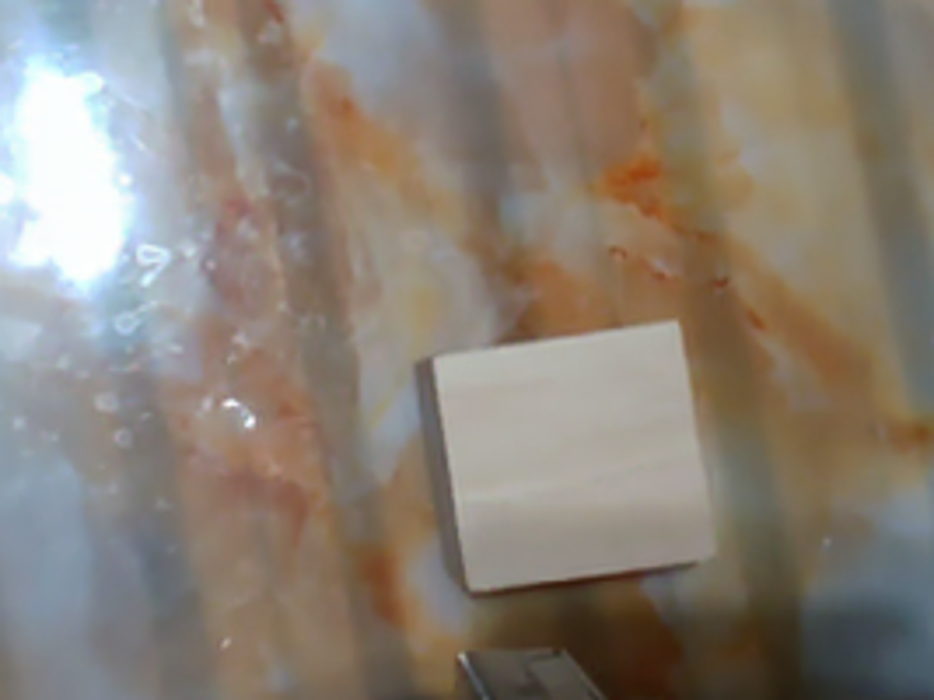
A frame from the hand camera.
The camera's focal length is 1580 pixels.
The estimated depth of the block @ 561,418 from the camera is 13 inches.
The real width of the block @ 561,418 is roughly 2 inches.
